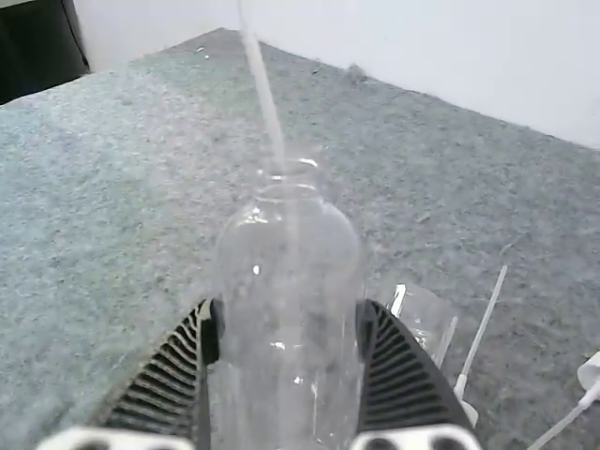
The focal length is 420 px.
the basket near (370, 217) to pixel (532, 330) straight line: can't see any basket
thin dip tube visible: yes
farther item, pixel (94, 50) vs pixel (118, 317): pixel (94, 50)
depth at pixel (384, 322): 114 millimetres
